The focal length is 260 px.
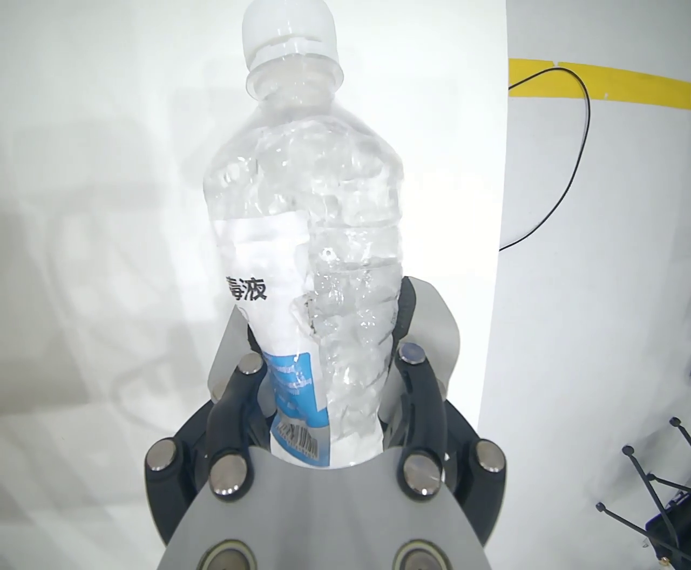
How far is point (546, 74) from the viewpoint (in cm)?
61.0

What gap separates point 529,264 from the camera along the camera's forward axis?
0.773 meters

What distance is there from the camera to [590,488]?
4.226ft

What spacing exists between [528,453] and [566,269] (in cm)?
83.1

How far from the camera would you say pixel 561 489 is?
1.231 metres

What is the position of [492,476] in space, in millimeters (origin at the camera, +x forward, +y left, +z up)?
(67, -40, -48)

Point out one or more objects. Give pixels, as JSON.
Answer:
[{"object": "white table", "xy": [107, 161]}, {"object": "clear plastic bottle", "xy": [306, 206]}, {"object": "white cap", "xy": [289, 27]}]

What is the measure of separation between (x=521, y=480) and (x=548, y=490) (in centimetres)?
23.1

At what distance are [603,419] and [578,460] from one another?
238 millimetres

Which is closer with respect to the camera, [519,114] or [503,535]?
[519,114]

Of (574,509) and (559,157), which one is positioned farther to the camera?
(574,509)

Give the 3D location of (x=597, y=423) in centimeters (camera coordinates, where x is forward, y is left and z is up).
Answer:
(113.1, -118.8, -59.7)

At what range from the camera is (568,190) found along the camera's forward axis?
28.20 inches

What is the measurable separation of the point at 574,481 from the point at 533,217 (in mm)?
1410

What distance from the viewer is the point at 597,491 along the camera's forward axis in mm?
1314

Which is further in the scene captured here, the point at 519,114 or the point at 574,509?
the point at 574,509

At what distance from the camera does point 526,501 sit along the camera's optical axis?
120.2 centimetres

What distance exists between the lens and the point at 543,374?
3.084 feet
